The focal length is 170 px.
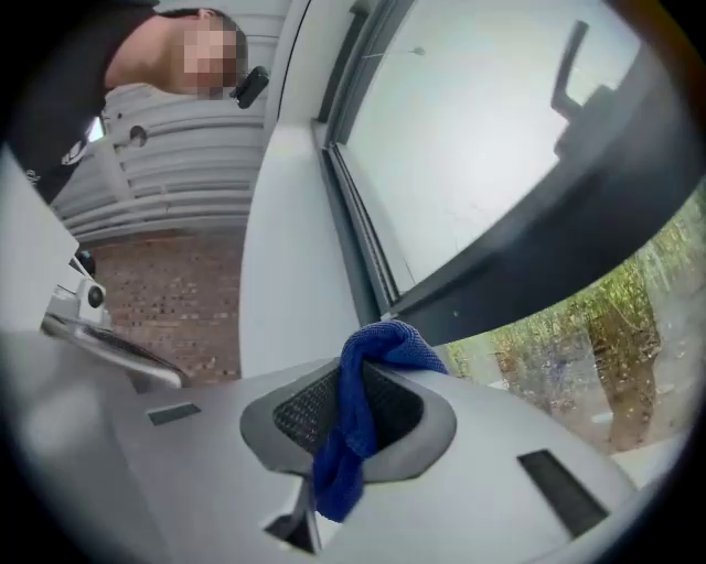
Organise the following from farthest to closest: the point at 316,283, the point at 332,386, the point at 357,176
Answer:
the point at 357,176 → the point at 316,283 → the point at 332,386

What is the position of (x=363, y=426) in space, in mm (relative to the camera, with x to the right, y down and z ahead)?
(6, 95, 84)

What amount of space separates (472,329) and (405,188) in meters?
0.358

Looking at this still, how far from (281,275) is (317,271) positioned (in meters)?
0.088

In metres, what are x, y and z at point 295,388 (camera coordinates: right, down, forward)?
(-0.027, 0.049, 0.064)

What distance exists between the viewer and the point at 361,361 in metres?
0.095

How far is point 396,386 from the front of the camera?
0.223 ft

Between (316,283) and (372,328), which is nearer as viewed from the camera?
(372,328)

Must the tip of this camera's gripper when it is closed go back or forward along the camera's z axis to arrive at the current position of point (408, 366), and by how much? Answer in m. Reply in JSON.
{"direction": "back", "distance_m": 0.026}

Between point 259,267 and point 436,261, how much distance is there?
39.9 cm

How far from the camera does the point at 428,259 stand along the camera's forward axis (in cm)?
33.9

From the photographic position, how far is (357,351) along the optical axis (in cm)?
9.5

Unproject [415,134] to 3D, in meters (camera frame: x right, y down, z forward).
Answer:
(0.152, -0.359, 0.325)

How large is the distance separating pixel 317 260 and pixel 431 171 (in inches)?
13.76

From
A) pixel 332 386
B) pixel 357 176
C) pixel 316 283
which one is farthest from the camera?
pixel 357 176

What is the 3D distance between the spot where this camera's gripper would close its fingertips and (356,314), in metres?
0.288

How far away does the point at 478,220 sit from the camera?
0.768 ft

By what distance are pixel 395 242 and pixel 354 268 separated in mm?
127

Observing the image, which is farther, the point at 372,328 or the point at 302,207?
the point at 302,207

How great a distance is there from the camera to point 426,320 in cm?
25.6

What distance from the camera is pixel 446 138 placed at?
0.255 m

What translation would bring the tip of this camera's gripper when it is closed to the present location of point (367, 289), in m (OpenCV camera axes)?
(0.038, -0.027, 0.280)

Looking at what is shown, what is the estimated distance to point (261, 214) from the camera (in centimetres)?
45.0

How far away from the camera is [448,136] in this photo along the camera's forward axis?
0.248 m

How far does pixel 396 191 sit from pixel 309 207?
290mm

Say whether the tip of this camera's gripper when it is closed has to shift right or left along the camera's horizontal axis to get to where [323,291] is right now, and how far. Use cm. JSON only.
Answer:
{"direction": "left", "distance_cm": 6.7}

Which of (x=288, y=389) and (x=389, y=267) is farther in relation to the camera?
(x=389, y=267)
